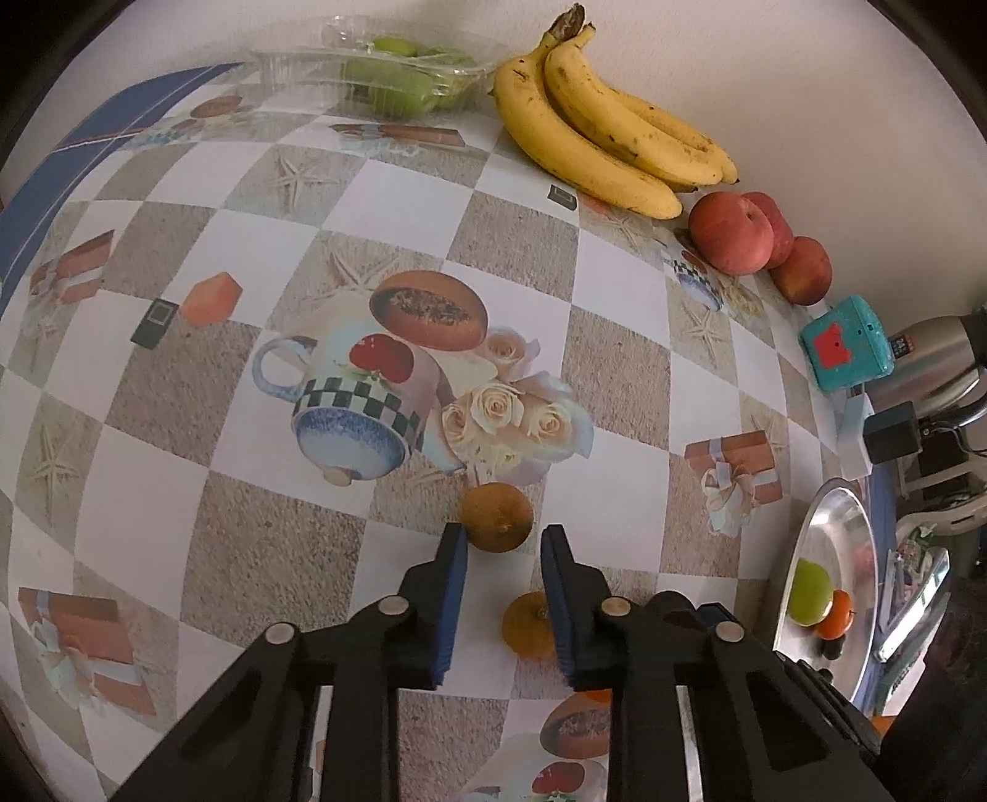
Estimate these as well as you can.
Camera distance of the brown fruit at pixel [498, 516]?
125 millimetres
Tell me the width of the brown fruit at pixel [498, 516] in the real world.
25 millimetres
